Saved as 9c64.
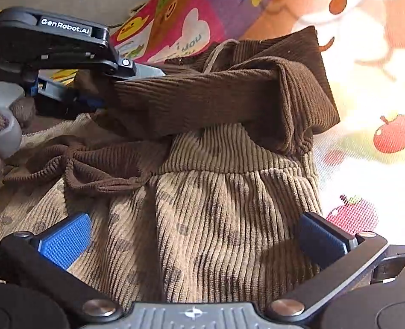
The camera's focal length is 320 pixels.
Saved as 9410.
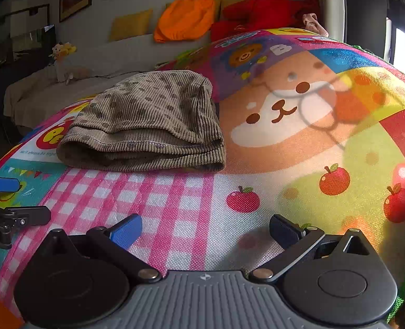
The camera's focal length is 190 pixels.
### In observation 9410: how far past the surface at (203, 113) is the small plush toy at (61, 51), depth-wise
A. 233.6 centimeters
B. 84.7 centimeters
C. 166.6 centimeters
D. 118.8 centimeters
D

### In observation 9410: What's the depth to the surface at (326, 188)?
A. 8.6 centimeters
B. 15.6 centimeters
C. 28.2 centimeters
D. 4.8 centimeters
B

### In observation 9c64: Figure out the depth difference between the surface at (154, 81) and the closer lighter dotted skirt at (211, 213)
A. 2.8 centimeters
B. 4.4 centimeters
A

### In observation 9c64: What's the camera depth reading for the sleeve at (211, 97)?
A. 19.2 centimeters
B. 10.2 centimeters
A

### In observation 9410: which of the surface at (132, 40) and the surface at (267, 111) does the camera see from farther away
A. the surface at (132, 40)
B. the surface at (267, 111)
A

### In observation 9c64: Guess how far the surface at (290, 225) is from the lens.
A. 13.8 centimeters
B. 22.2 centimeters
A

